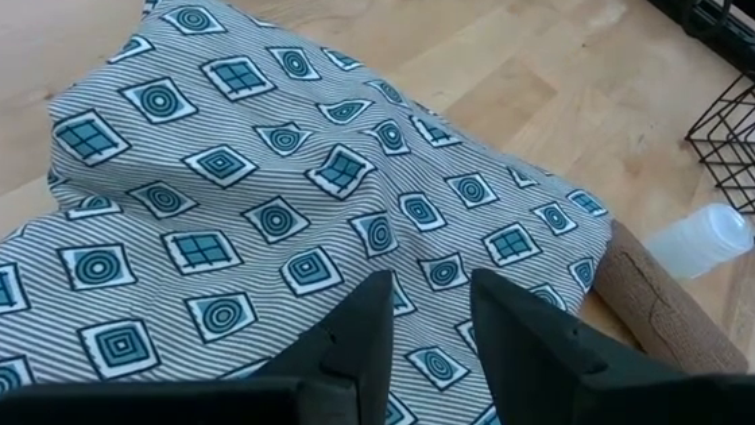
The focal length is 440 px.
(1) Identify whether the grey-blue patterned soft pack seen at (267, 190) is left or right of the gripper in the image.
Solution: Left, no doubt.
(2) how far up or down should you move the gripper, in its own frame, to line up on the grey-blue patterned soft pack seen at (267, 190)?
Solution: Around 0.3 inches up, I think.
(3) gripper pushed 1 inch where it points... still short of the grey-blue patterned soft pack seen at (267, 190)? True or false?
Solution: true
